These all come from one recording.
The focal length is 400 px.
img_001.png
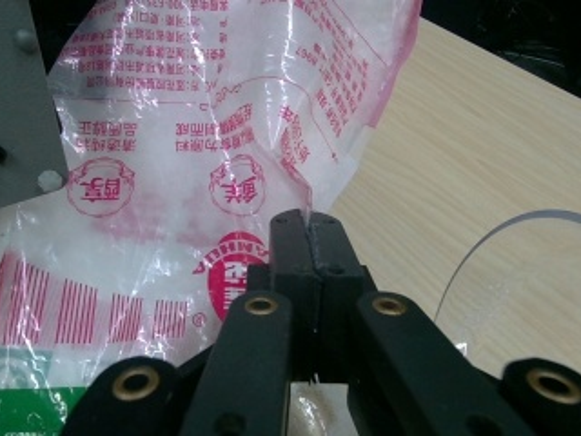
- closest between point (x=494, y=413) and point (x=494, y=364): Point (x=494, y=413)
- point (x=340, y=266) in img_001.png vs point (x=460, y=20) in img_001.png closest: Point (x=340, y=266) in img_001.png
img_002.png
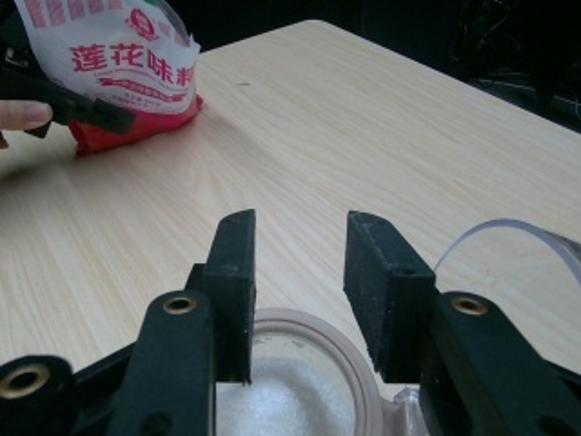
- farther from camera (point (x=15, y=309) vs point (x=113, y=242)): Point (x=113, y=242)
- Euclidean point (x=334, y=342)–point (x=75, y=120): 0.30 m
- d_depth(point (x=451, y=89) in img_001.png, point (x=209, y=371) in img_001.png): 0.36 m
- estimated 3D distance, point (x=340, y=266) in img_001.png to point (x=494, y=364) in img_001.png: 0.21 m
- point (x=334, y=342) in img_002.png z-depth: 0.16 m
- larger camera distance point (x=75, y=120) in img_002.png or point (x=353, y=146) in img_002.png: Point (x=353, y=146) in img_002.png
